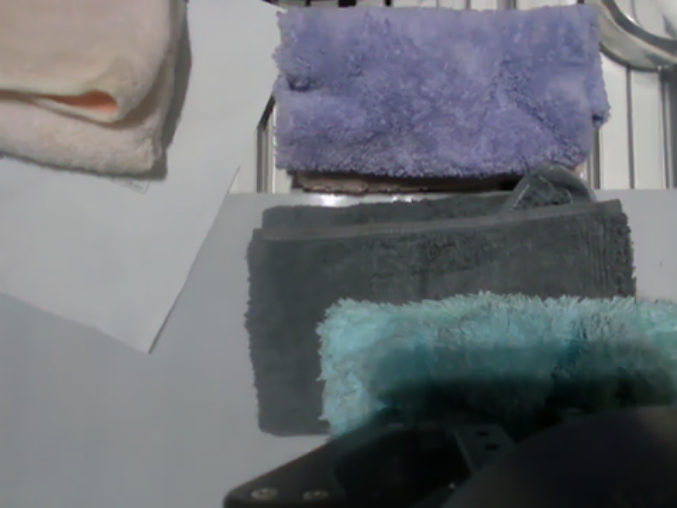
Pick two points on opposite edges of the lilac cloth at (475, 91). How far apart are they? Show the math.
Actual size ≈ 15.5 cm
Edges: (275, 94), (604, 90)
Size in pixels = √((604 - 275)² + (94 - 90)²) = 329 px
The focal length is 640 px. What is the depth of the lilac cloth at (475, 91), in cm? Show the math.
Distance = focal length · actual size / size in pixels = 640 · 15.5 / 329 = 30.2 cm
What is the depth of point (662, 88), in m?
0.362
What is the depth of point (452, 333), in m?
0.157
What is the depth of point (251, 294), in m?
0.300
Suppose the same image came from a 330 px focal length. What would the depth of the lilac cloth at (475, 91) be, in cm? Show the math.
Distance = focal length · actual size / size in pixels = 330 · 15.5 / 329 = 15.5 cm
